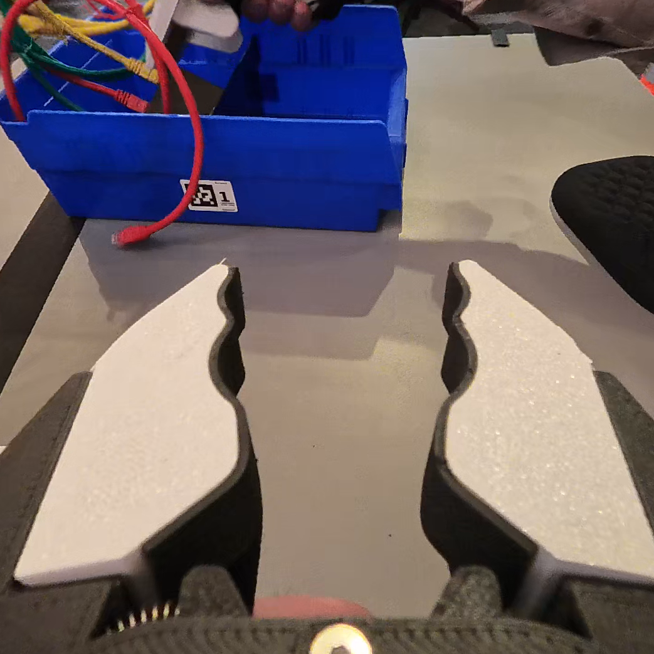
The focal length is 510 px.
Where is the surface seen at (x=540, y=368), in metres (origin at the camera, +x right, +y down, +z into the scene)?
(0.038, 0.007, 0.090)

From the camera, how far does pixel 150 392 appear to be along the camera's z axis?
3.43 inches

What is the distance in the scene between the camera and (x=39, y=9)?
341mm

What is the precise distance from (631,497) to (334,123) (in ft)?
0.98

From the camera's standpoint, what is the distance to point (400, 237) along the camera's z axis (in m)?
0.40

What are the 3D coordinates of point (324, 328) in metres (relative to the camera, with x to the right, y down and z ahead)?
(-0.001, 0.001, 0.347)

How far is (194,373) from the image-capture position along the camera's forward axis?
9.1 centimetres

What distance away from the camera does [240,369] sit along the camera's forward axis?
0.11 metres

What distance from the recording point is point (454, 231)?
40.6 cm

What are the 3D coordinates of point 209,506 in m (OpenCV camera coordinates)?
(-0.016, 0.024, 0.069)

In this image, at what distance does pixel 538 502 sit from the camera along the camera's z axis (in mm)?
68

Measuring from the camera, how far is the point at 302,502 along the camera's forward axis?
27.3 centimetres

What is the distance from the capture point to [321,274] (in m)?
0.38
